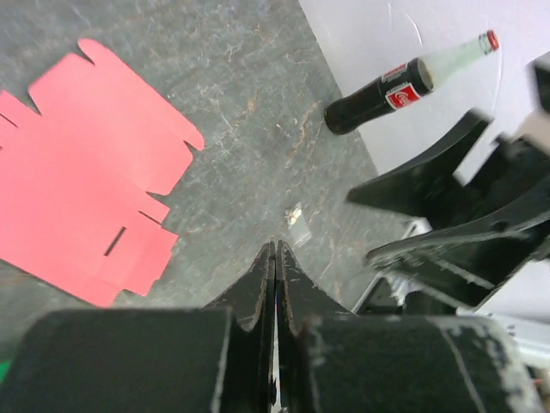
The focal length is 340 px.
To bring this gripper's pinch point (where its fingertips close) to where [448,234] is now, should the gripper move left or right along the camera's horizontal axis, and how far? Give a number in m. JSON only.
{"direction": "right", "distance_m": 0.106}

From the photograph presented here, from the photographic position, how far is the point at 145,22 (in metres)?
0.413

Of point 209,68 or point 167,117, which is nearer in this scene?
point 167,117

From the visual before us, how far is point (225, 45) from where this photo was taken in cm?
49.9

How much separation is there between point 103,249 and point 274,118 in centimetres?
32.4

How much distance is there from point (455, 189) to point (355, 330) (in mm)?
278

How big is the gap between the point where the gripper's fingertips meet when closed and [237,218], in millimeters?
298

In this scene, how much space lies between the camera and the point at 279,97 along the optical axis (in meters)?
0.558

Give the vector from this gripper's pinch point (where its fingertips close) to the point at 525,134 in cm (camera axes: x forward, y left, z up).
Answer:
(8.2, -17.2, 7.0)

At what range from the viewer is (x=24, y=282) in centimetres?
27.7

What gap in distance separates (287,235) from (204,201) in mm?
141

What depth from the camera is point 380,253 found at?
0.710 feet

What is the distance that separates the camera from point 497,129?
606 mm

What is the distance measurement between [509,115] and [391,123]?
0.206 metres

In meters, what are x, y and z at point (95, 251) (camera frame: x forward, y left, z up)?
(0.319, 0.176, -0.042)

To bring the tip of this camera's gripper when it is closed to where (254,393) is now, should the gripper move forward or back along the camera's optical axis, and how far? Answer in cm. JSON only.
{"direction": "back", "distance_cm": 8.6}

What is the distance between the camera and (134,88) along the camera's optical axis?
0.384 m

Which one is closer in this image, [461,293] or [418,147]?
[461,293]

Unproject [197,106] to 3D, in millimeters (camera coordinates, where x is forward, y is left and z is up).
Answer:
(439, 109, 132)

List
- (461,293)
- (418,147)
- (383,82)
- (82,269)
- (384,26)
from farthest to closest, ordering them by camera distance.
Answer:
(418,147) > (384,26) > (383,82) > (82,269) > (461,293)

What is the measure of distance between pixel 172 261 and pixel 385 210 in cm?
23.0

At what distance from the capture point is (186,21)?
457 mm

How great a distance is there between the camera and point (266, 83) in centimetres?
54.4

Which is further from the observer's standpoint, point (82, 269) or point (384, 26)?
point (384, 26)

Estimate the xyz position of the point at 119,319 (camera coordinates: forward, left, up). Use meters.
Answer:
(0.033, 0.016, -0.011)

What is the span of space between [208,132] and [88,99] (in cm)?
14.2

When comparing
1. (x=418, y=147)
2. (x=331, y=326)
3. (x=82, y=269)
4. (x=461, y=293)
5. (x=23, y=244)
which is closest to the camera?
(x=331, y=326)
